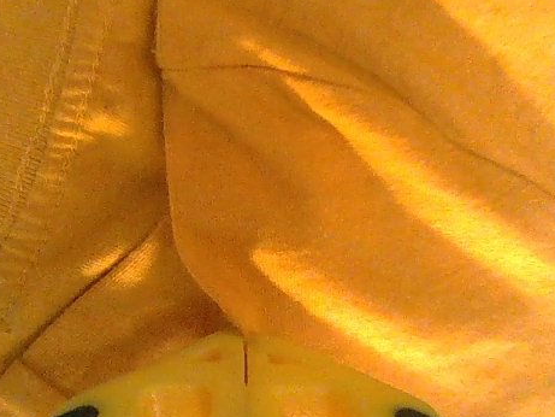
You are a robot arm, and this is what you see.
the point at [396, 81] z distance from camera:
0.098 m
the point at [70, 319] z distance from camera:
0.096 m
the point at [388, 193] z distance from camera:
0.102 m
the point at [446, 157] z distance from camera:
0.104 m
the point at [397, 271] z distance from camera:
0.107 m
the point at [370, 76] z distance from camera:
0.097 m
